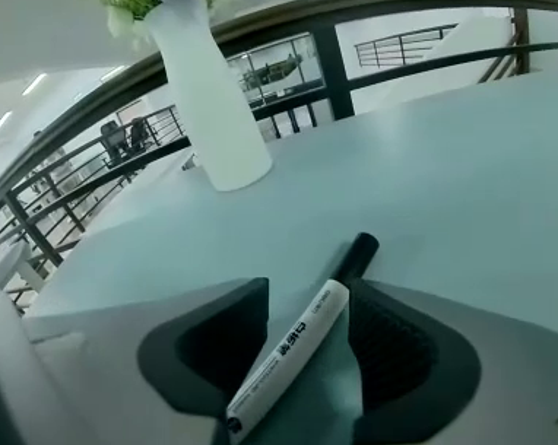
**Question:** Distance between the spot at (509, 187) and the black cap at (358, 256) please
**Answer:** About 14.7cm.

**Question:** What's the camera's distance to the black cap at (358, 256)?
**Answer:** About 13.8cm.

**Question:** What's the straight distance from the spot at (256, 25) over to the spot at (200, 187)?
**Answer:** About 38.1cm.

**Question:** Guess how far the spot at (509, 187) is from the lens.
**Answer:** About 12.6cm.

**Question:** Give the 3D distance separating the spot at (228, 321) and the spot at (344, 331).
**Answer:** About 6.8cm.

